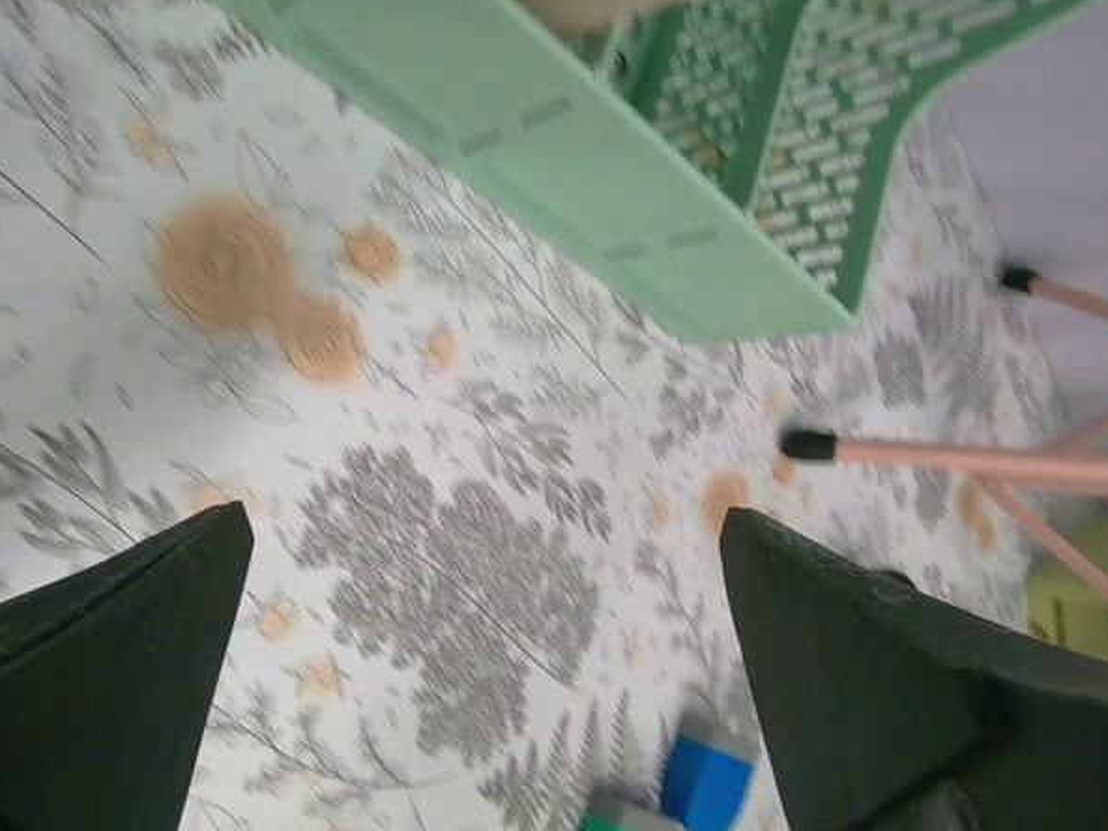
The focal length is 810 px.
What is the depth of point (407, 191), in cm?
30.7
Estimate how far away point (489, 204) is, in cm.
32.9
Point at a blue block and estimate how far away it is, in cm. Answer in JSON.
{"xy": [712, 753], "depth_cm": 38.5}
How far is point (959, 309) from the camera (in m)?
0.58
